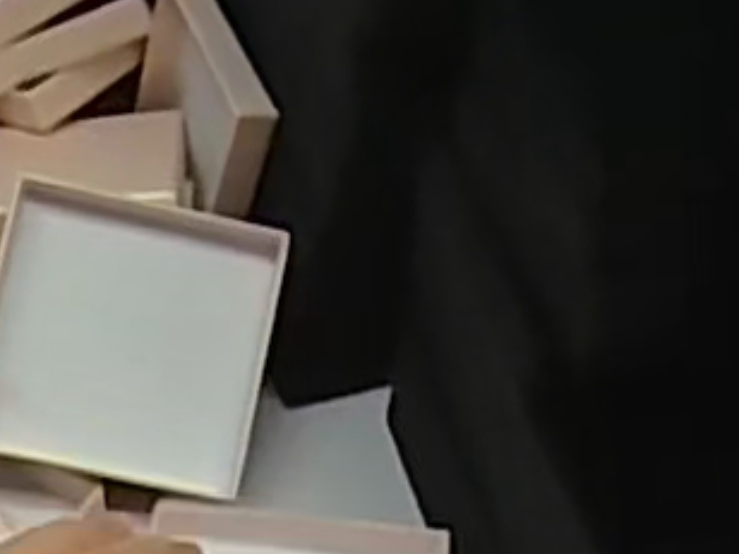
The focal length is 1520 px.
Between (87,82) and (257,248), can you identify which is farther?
(87,82)

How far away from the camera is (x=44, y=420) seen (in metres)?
0.404

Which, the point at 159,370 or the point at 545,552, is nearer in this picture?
the point at 545,552

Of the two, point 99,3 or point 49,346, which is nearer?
point 49,346

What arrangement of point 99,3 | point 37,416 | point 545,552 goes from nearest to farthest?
point 545,552 < point 37,416 < point 99,3

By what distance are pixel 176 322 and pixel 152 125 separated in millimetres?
93

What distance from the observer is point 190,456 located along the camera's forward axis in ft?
1.351

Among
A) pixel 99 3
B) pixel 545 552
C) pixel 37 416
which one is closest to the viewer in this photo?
pixel 545 552

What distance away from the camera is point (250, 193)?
1.428ft

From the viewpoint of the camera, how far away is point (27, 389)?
40.3cm

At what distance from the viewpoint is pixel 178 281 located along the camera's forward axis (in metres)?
0.414

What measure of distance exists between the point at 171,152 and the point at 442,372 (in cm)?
13.8

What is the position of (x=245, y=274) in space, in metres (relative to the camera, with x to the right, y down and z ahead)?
(-0.034, -0.001, 0.416)

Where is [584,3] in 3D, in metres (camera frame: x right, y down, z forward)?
(0.044, -0.056, 0.314)

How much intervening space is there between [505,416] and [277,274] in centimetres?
9.1

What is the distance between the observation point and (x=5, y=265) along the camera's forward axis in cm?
40.3

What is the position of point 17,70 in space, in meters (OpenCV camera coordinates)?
(-0.108, -0.064, 0.462)

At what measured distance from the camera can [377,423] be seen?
1.443ft

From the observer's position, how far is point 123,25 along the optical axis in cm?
46.6

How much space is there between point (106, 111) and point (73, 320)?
0.348 ft

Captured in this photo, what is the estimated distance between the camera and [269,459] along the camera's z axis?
16.71 inches

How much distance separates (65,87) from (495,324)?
186mm

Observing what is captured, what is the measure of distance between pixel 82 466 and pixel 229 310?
58 mm
